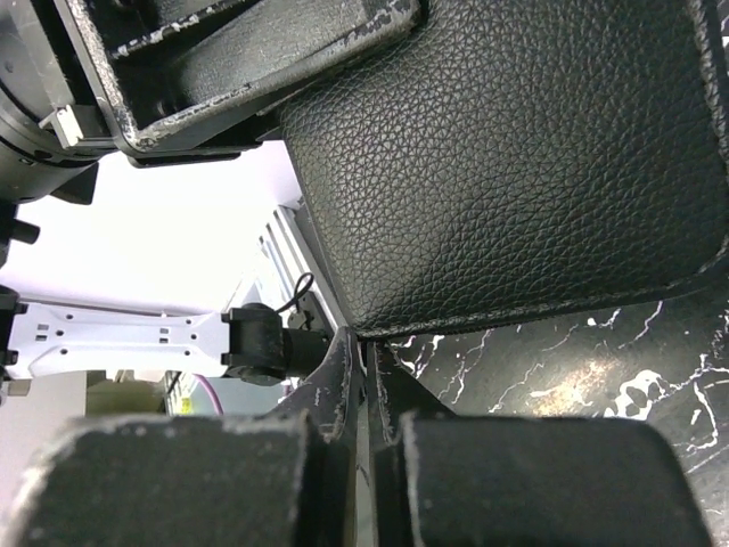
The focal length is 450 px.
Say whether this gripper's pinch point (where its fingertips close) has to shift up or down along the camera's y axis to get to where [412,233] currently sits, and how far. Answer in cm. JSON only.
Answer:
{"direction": "up", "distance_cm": 3.1}

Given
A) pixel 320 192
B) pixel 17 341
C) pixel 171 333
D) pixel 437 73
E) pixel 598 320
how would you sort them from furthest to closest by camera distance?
pixel 171 333, pixel 17 341, pixel 598 320, pixel 320 192, pixel 437 73

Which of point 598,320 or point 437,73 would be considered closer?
point 437,73

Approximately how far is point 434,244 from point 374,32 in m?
0.051

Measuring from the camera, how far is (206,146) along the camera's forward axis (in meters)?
0.145

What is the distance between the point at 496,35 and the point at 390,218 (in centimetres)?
4.6

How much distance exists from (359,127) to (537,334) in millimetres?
319

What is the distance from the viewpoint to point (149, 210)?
700mm

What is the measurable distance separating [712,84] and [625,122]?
0.047 ft

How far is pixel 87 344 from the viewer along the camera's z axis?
0.421 meters

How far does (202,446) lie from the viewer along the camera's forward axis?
3.2 centimetres

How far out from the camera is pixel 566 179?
0.093 meters

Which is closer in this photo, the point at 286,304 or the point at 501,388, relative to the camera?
the point at 501,388

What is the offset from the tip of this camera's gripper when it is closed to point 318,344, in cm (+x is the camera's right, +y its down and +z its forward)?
(-6.3, 6.6, 42.3)

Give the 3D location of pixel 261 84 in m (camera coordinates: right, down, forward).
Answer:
(-0.027, -0.049, 0.113)

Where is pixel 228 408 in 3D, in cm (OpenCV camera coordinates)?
(-24.9, 23.1, 78.8)

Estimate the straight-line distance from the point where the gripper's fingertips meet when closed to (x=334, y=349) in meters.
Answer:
0.030

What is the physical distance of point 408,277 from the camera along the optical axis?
115 mm

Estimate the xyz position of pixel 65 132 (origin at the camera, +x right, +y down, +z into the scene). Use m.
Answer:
(-0.081, -0.039, 0.117)

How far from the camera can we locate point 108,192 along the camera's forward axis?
0.652m

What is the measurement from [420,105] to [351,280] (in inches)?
1.92

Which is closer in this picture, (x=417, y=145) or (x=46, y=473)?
(x=46, y=473)

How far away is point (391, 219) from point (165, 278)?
0.786 meters

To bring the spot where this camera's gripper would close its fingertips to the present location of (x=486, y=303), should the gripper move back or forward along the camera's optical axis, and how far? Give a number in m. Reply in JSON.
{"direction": "back", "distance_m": 0.042}

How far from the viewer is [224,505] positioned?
0.032 m

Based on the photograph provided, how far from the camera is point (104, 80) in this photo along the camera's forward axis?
0.380 feet

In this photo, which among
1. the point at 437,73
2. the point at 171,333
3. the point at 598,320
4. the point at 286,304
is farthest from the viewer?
the point at 286,304
